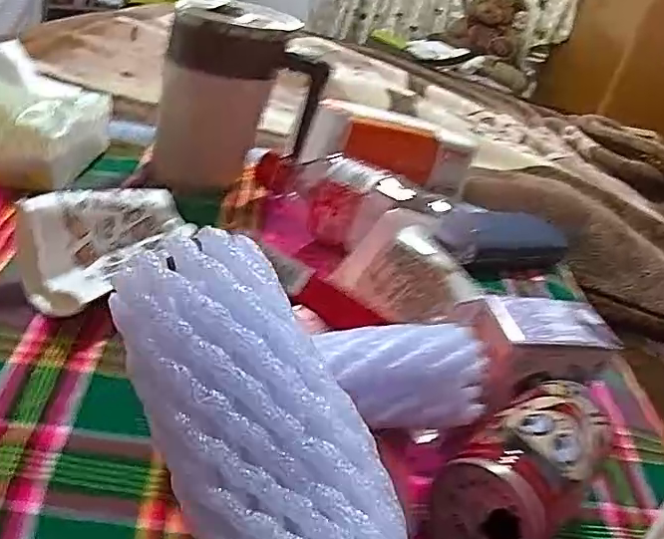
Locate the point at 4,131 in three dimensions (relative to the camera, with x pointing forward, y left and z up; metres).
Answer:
(0.363, 0.212, 0.107)

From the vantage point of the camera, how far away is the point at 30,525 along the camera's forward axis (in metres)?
0.173

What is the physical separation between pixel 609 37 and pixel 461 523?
2.362 meters

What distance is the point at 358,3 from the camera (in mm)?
2566

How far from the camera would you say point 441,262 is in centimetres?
30.6

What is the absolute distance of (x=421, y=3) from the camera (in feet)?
8.465

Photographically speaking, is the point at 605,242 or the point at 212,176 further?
the point at 605,242

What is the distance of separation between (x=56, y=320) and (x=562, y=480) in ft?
0.759

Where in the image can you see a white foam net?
(277,483)

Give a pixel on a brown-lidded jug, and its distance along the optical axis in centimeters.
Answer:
[218,97], 40.6 centimeters

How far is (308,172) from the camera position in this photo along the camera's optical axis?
0.403 meters

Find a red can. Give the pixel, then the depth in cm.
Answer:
(506,493), 18.8 cm

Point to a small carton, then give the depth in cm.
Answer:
[548,341], 27.1 cm

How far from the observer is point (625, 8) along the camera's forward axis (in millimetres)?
1996

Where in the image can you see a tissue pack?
(10,125)

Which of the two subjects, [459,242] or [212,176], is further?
[212,176]

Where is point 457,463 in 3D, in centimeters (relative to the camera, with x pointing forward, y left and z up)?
(20.0, -4.3, -6.6)

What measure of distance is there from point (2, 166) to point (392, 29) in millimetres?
2536

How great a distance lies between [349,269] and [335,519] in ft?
0.722

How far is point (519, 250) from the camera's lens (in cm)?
45.8

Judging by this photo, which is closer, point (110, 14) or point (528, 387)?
point (528, 387)

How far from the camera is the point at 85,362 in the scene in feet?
0.823
